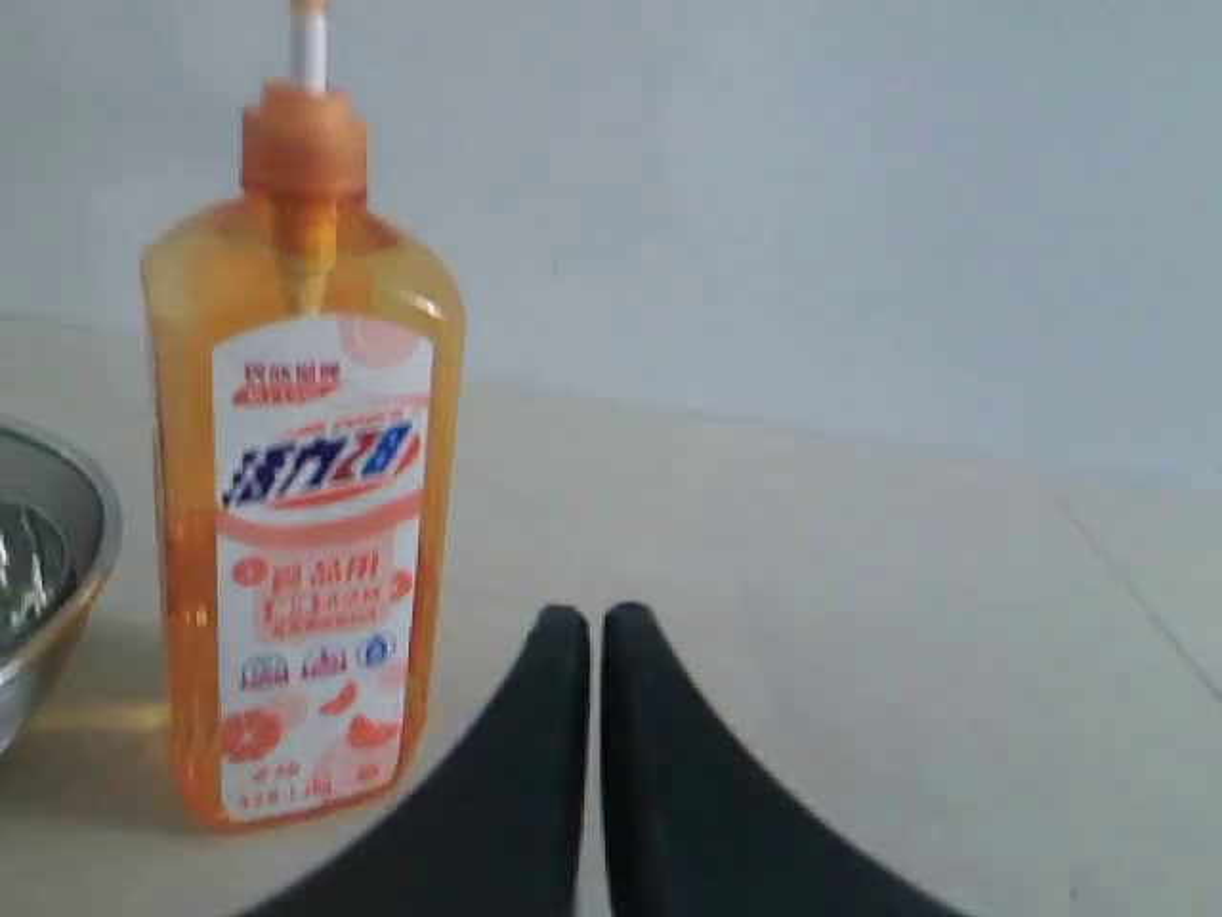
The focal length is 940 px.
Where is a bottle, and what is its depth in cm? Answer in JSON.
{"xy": [308, 533], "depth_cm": 29.5}
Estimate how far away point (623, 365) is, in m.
0.686
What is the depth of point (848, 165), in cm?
62.2
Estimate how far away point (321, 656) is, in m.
0.313
